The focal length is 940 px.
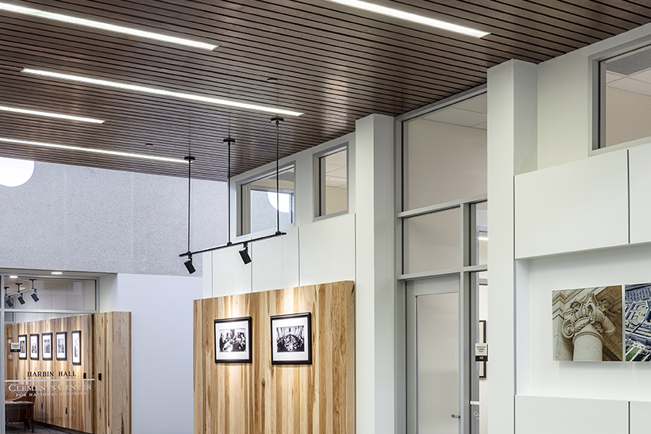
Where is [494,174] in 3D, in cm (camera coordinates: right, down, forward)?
(138, -34, 769)

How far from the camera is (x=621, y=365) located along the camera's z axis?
651 cm

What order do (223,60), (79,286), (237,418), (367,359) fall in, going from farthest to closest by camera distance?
1. (79,286)
2. (237,418)
3. (367,359)
4. (223,60)

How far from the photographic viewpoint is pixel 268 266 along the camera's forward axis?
11.2m

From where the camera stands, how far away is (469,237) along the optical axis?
8324mm

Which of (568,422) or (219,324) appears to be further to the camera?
(219,324)

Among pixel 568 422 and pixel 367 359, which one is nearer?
pixel 568 422

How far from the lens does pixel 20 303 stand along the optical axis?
52.2ft

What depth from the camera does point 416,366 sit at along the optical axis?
8.94 meters

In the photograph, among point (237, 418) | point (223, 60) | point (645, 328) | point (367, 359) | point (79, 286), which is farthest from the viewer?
point (79, 286)

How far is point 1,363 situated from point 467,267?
10.0 metres

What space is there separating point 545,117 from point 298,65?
2031mm

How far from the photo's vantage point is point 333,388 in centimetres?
940

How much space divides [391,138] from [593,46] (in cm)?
271

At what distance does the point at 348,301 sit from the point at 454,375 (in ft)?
4.90

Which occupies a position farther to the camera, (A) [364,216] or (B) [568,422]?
(A) [364,216]

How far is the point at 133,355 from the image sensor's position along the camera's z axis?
15.6 metres

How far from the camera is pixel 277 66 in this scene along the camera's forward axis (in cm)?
776

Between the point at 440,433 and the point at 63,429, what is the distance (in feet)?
31.6

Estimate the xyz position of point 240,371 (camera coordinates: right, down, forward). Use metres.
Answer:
(-1.02, 1.86, 11.28)

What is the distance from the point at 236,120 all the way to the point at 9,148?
9.71 feet

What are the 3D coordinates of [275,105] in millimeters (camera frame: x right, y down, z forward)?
(-466, -1040, 8975)

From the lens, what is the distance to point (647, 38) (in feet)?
21.9
